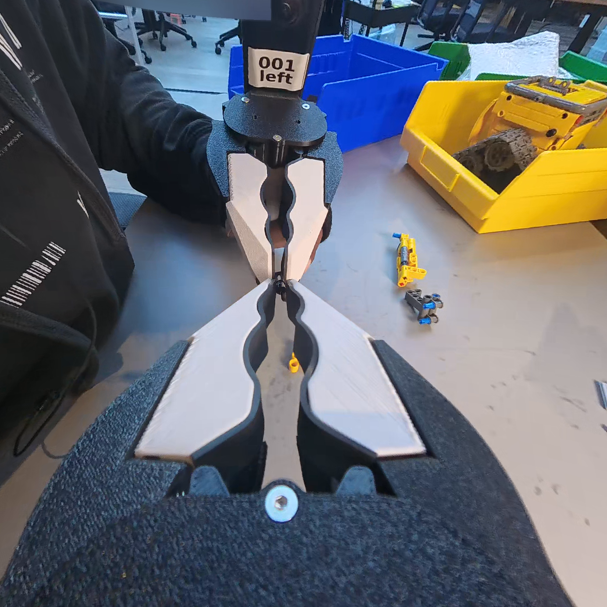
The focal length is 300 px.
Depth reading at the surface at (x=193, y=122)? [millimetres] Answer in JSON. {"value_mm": 303}
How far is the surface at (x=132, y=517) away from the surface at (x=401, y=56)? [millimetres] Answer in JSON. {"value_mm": 717}
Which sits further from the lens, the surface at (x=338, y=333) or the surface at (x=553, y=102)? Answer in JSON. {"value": "surface at (x=553, y=102)"}
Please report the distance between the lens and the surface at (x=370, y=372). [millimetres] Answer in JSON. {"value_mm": 85}
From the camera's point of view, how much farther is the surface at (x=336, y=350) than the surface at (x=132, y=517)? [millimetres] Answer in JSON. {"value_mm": 45}
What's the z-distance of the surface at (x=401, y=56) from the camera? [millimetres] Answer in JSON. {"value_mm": 550}
